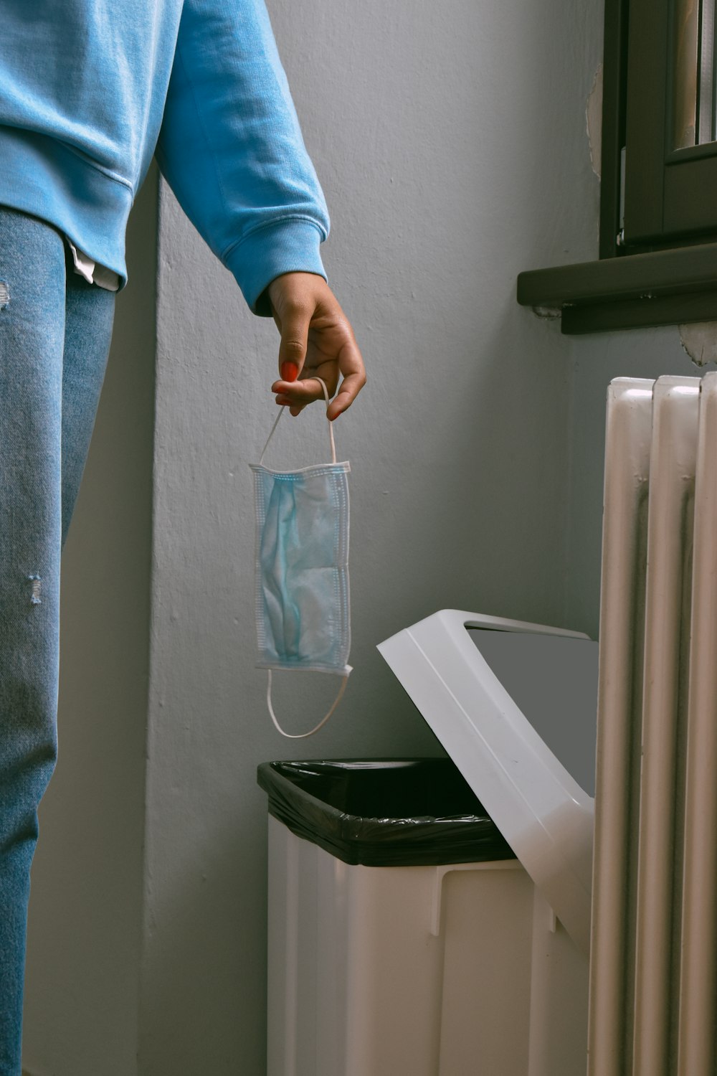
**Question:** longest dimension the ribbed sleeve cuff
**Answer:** 0.08 metres

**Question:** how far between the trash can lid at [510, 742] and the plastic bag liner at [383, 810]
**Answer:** 0.26 metres

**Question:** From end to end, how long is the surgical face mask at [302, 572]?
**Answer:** 0.32 metres

